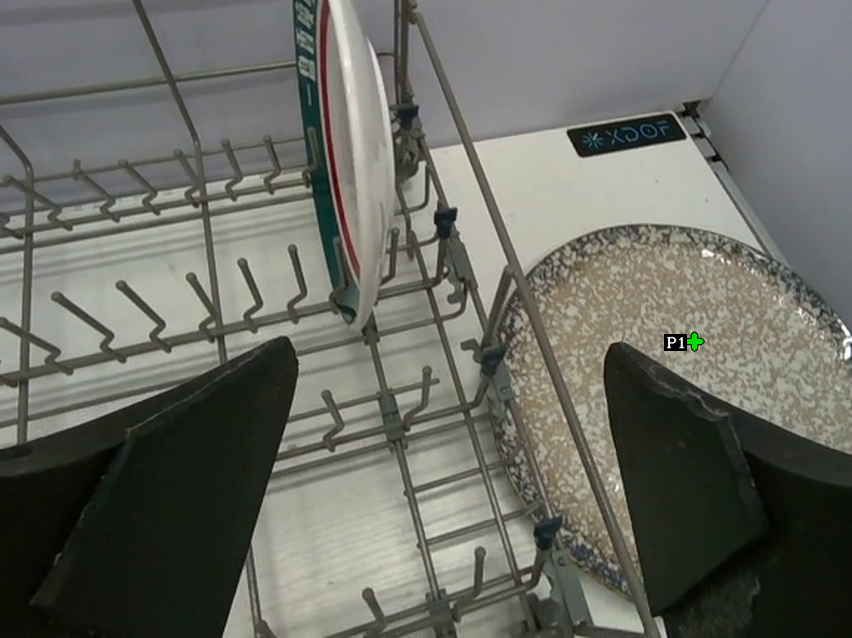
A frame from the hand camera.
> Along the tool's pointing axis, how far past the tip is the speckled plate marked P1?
15.7 centimetres
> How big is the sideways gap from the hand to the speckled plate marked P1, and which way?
16.7 centimetres to the right
